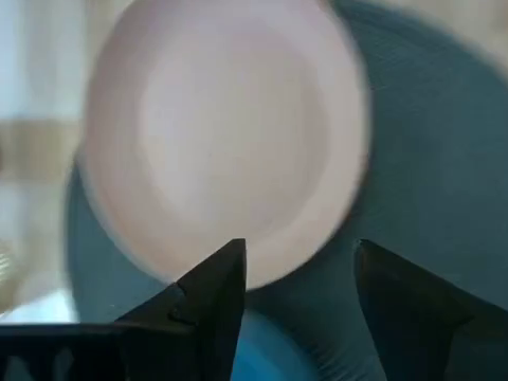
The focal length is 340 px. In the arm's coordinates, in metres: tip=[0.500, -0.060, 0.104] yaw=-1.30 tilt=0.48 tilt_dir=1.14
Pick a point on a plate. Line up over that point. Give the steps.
Plate: at (224, 138)
Spot straight below the gripper: (351, 219)
Gap right in the image ≈ -0.083 m
Gap up in the image ≈ 0.052 m
Image right, in the arm's axes = (cos(yaw), sin(yaw)) = (cos(-1.30), sin(-1.30)) = (0.267, -0.964)
Image up, in the arm's axes = (-sin(yaw), cos(yaw)) = (0.964, 0.267)
Move = gap right × image right + gap up × image up = -0.083 × (0.267, -0.964) + 0.052 × (0.964, 0.267) = (0.028, 0.094) m
Goal = tip + move = (0.500, -0.060) + (0.028, 0.094) = (0.528, 0.034) m
Length of the move = √(0.028² + 0.094²) = 0.098 m
Lined up already (within 0.02 m)? 0.098 ≥ 0.02, so no
